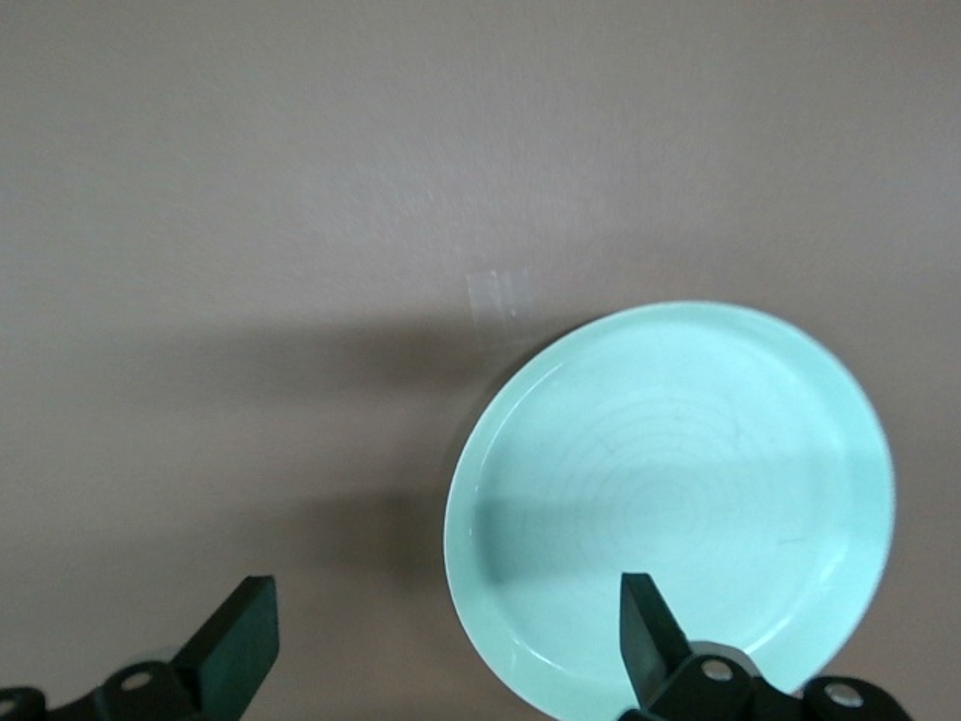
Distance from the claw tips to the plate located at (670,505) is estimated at 0.12 meters.
